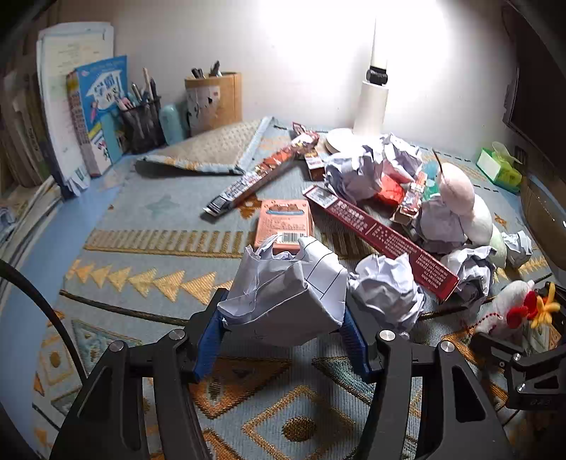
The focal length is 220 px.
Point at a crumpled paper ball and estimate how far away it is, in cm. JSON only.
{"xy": [283, 301], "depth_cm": 8.3}
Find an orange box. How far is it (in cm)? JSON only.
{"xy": [283, 223], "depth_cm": 17.0}
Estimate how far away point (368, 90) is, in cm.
26.7
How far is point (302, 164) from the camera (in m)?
0.283
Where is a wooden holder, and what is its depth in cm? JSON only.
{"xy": [216, 99], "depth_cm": 27.1}
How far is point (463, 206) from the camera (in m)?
0.120
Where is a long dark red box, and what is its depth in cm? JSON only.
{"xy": [382, 237], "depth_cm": 15.1}
